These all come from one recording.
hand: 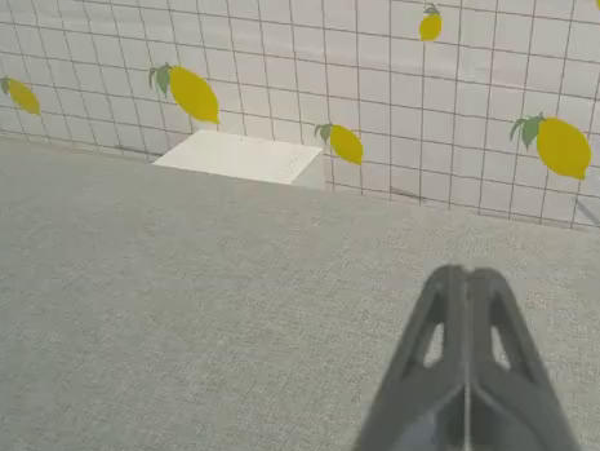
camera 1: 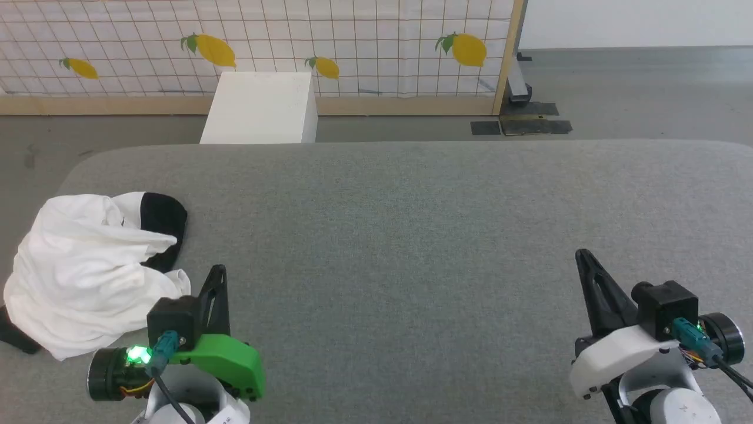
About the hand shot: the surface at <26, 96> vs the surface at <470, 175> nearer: the surface at <470, 175>
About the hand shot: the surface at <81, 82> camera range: 109 centimeters
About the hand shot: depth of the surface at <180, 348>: 32 centimeters
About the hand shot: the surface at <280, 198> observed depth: 44 centimeters
